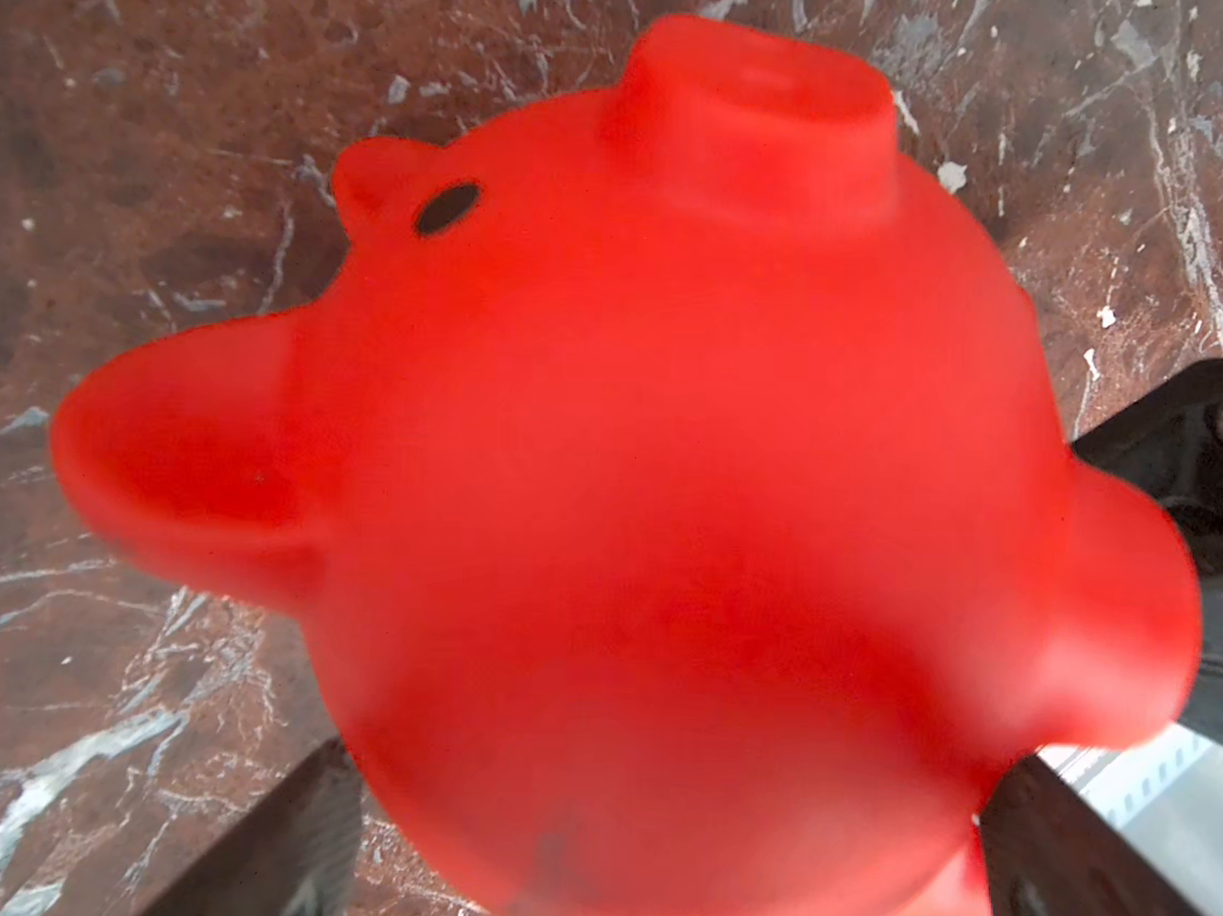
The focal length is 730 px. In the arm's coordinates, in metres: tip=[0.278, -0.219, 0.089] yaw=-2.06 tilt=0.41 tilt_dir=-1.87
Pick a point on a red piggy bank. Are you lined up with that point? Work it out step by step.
Red piggy bank: at (660, 500)
Going straight down, the gripper lands at: (667, 782)
Offset right in the image ≈ -0.005 m
Offset up in the image ≈ 0.048 m
Image right, in the arm's axes = (cos(yaw), sin(yaw)) = (cos(-2.06), sin(-2.06)) = (-0.470, -0.883)
Image up, in the arm's axes = (-sin(yaw), cos(yaw)) = (0.883, -0.470)
Move = offset right * image right + offset up * image up = -0.005 * (-0.470, -0.883) + 0.048 * (0.883, -0.470) = (0.045, -0.018) m
Target = tip + move = (0.278, -0.219) + (0.045, -0.018) = (0.323, -0.237) m
Length of the move = sqrt(0.045^2 + (-0.018)^2) = 0.048 m
Lined up (within 0.02 m)? 0.048 >= 0.02, so no
